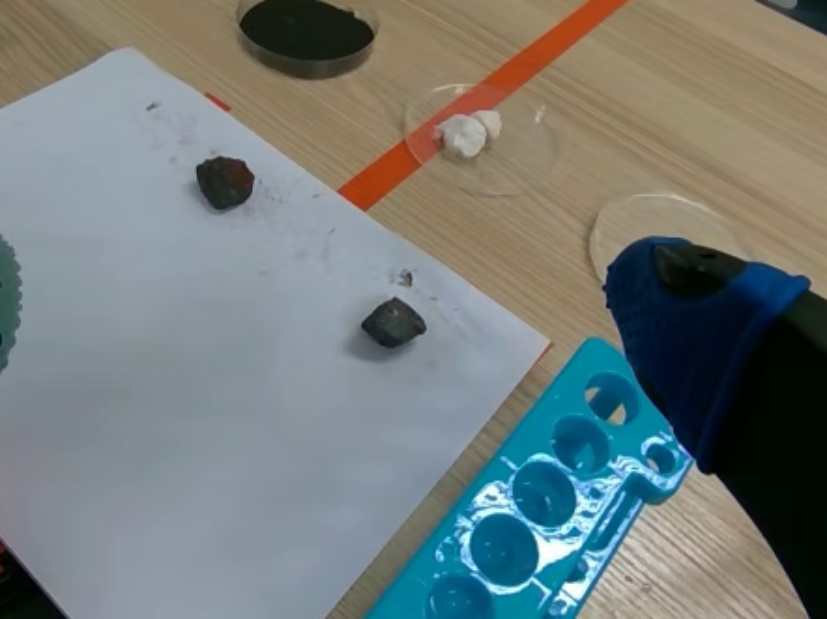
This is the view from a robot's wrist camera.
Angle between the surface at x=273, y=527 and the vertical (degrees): 90°
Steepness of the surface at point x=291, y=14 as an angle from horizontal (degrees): 2°
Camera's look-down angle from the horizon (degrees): 55°
